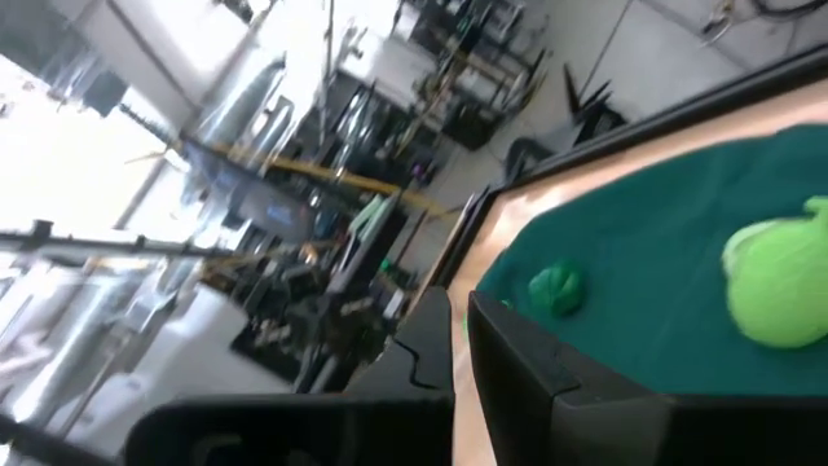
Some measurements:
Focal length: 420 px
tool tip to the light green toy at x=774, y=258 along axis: 3.6 inches
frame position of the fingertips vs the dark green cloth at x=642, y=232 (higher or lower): Lower
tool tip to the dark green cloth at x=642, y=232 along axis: 9.6 inches
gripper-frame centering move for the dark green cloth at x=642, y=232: 7.5 inches right, then 2.7 inches down
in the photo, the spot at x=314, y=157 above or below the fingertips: Above
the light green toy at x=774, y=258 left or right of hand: Right
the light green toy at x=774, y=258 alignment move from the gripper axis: 6.6 inches right, then 1.0 inches down
